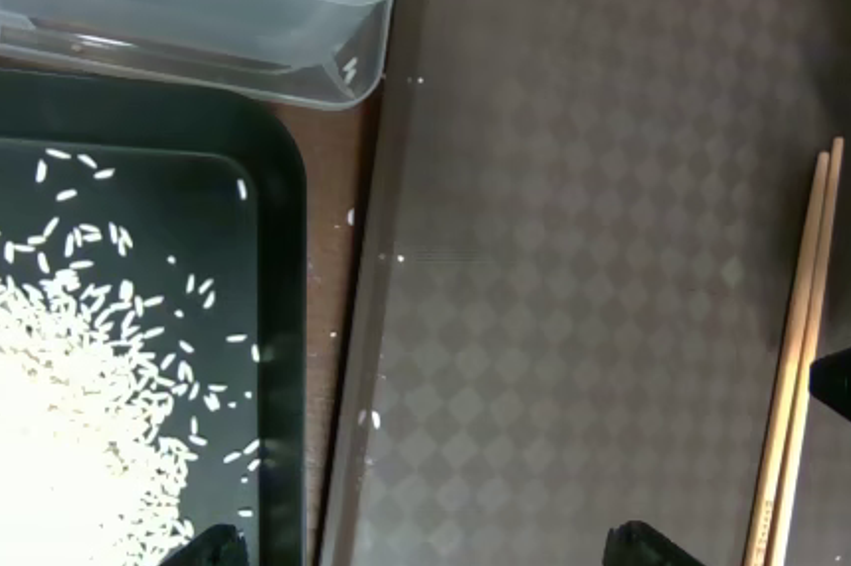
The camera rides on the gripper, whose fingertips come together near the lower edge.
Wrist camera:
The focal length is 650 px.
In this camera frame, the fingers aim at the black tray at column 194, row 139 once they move up.
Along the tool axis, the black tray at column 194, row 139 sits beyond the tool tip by 6in.
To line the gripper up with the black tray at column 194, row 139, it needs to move 3in left.
